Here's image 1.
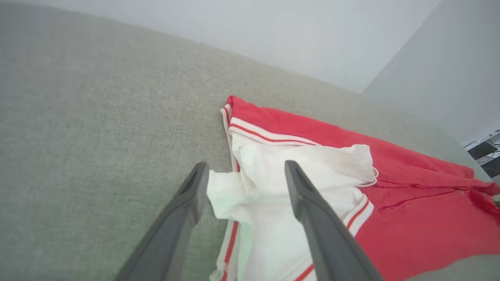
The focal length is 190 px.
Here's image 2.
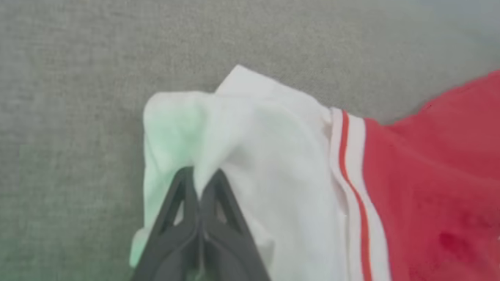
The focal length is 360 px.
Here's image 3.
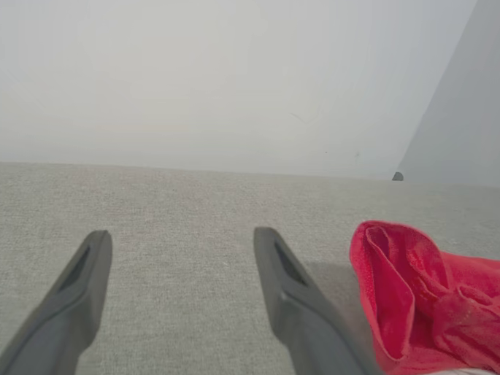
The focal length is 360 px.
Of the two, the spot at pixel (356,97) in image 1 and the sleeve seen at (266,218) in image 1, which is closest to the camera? Of the sleeve seen at (266,218) in image 1 and the spot at pixel (356,97) in image 1, the one nearer the lens is the sleeve seen at (266,218) in image 1.
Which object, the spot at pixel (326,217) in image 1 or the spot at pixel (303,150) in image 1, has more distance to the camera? Of the pair the spot at pixel (326,217) in image 1 and the spot at pixel (303,150) in image 1, the one farther out is the spot at pixel (303,150) in image 1.
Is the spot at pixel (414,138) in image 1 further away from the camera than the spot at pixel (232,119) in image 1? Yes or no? yes
